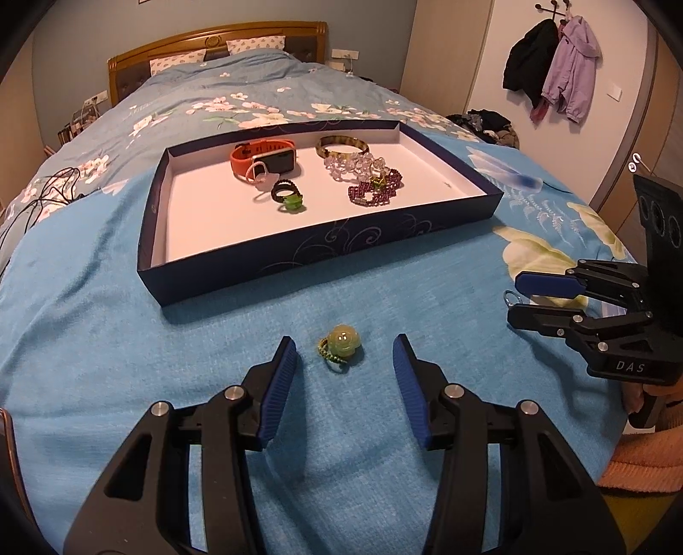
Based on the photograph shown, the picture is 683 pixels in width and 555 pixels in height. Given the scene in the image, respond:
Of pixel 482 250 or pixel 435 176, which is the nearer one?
pixel 482 250

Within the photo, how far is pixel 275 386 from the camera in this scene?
85 mm

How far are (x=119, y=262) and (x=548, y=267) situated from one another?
1.225ft

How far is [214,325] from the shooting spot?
0.425 ft

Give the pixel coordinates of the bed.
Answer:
[107, 342]

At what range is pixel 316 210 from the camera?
20.2 centimetres

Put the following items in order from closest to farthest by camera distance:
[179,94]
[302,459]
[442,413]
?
[442,413], [302,459], [179,94]

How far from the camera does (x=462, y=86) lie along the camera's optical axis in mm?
1512

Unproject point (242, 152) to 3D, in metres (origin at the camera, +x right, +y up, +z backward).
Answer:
(-0.107, 0.128, -0.239)

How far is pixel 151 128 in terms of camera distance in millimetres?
434

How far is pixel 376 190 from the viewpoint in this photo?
230mm

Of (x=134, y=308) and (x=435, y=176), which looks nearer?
(x=134, y=308)

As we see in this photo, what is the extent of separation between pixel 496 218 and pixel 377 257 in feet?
0.51

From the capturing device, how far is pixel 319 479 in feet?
0.29

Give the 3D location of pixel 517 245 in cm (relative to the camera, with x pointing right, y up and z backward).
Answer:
(16.6, 2.8, -21.3)

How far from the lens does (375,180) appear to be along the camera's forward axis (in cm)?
23.4

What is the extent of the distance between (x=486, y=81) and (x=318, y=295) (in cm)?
210.7

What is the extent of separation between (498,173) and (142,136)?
28.72 inches
